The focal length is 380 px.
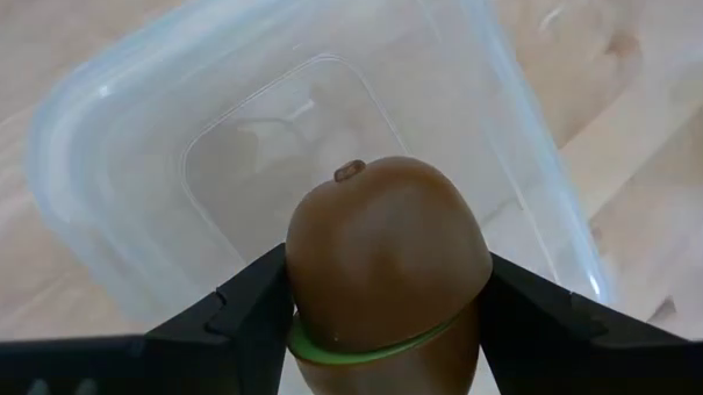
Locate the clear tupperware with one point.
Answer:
(129, 103)

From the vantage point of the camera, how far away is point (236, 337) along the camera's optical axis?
60 millimetres

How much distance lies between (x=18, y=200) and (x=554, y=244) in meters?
0.231

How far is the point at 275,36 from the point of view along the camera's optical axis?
0.453 ft

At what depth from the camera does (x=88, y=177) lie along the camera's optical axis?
0.399 feet

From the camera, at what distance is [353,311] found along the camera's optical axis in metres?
0.078

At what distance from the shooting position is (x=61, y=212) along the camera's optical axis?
4.72 inches

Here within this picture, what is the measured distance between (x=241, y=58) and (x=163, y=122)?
0.115 feet

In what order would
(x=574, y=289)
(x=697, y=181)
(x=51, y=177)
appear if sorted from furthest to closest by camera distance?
1. (x=697, y=181)
2. (x=574, y=289)
3. (x=51, y=177)

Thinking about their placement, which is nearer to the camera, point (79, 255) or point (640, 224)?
point (79, 255)

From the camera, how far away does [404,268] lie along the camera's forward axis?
7.9cm

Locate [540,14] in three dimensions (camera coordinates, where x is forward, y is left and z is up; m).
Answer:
(0.181, -0.092, 0.089)

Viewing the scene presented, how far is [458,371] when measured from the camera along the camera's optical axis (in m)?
0.084

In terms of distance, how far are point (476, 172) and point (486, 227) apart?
2.8 centimetres

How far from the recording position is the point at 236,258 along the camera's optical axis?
0.141 m

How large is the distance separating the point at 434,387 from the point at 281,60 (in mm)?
118

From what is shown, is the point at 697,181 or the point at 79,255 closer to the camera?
the point at 79,255

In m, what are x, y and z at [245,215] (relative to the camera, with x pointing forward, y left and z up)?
(0.141, 0.040, -0.007)
